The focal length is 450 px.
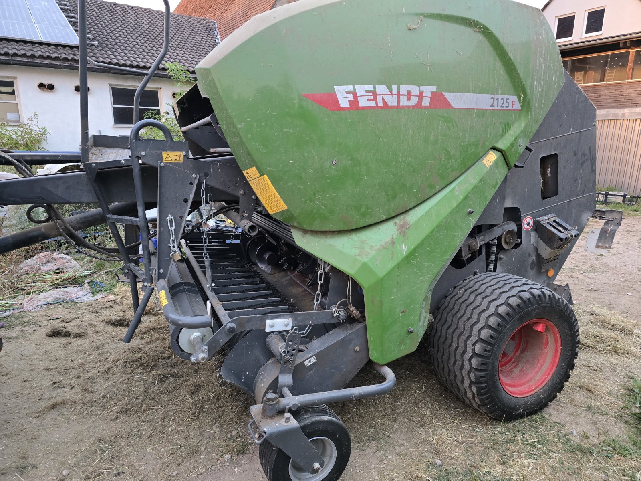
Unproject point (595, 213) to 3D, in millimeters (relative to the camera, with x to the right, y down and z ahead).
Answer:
(2293, -222, 3742)

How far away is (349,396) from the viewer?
2178mm

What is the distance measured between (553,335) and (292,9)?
2.41m

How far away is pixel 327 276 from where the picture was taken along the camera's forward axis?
3.17m

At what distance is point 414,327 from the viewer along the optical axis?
8.13 feet

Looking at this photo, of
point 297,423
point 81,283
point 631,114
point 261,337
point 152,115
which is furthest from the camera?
point 631,114

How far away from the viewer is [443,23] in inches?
91.0

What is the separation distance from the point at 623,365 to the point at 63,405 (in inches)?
162

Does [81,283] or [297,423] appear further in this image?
[81,283]

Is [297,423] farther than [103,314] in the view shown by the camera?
No

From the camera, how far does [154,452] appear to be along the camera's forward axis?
2.53 metres

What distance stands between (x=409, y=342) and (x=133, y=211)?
210cm

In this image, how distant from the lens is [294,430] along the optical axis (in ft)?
6.55

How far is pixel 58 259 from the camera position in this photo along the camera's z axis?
5.91m

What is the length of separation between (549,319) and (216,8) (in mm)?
21470

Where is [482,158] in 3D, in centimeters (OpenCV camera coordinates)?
(93, -48, 260)

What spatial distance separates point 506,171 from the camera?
2727 mm

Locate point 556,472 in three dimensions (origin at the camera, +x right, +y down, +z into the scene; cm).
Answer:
(124, 121, 235)

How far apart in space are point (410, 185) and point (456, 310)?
84 cm

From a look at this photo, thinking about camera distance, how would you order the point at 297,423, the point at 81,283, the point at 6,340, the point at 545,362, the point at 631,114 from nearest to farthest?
the point at 297,423 → the point at 545,362 → the point at 6,340 → the point at 81,283 → the point at 631,114

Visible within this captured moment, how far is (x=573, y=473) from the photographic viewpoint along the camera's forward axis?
7.70 ft

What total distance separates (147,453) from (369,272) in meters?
1.62

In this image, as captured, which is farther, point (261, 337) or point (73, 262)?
point (73, 262)
